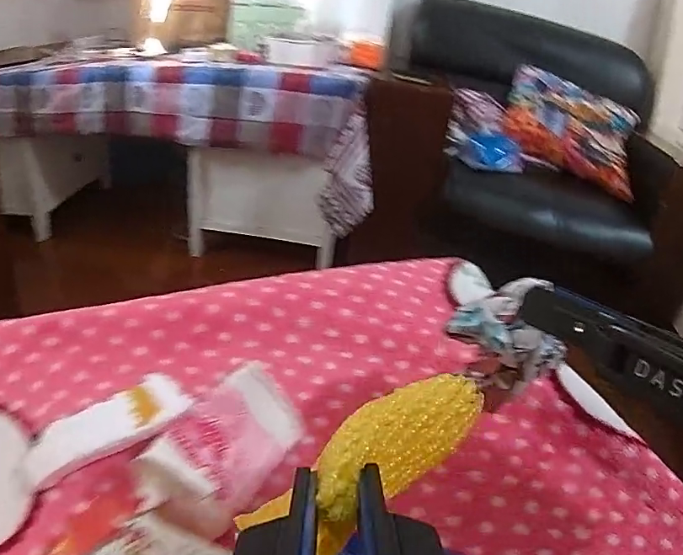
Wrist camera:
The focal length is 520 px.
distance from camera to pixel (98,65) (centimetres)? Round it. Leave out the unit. 114
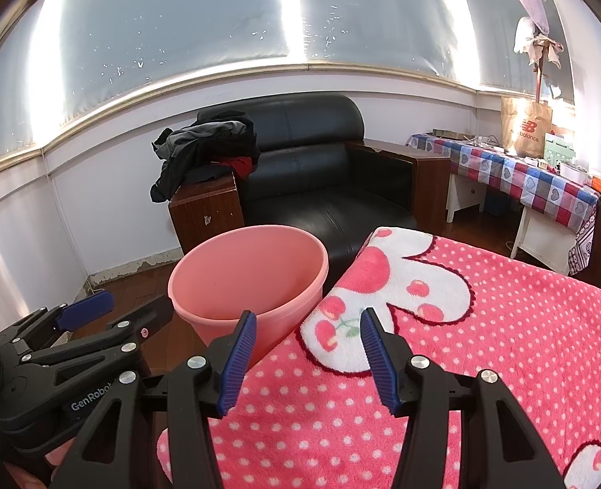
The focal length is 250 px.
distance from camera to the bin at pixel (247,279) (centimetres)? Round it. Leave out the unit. 44
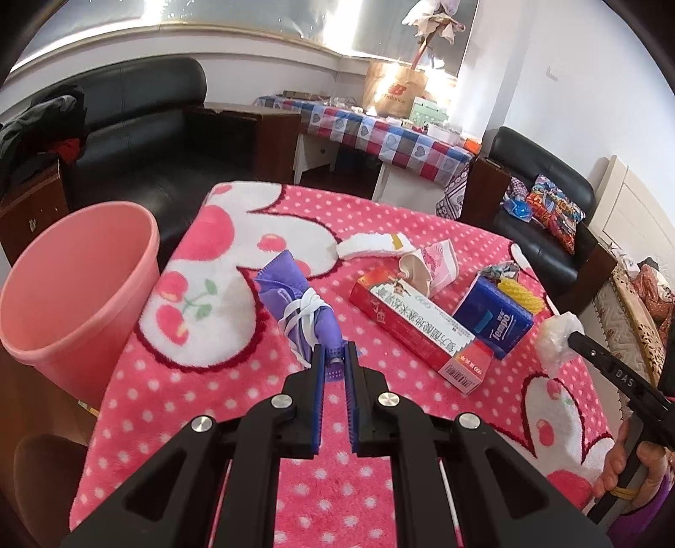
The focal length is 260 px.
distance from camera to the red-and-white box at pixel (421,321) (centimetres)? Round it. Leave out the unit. 20
